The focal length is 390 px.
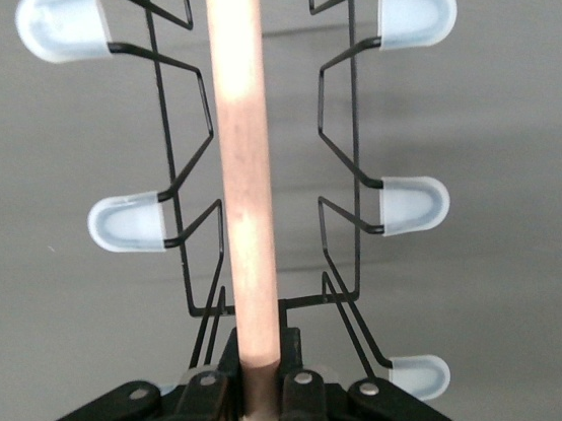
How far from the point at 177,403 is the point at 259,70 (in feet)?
0.32

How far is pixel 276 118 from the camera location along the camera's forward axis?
0.39 m

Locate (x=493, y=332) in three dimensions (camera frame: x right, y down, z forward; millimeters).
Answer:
(252, 144, 454)

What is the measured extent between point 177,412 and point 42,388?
543mm

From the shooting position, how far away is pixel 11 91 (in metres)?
0.40

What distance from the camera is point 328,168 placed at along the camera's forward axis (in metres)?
0.40

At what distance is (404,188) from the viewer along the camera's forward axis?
134 millimetres

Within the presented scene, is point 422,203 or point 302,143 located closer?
point 422,203

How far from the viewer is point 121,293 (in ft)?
1.53

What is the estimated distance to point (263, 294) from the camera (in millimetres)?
120

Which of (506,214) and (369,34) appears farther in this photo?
(506,214)

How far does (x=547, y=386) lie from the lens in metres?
0.47

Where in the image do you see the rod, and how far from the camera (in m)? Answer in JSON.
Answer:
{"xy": [242, 174], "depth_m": 0.110}

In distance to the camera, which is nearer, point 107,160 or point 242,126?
point 242,126

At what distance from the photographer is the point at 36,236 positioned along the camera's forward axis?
0.45m

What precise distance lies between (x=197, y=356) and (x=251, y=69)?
415mm

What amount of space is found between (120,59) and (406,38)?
333 millimetres

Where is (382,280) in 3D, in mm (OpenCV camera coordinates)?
(115, 79, 440)
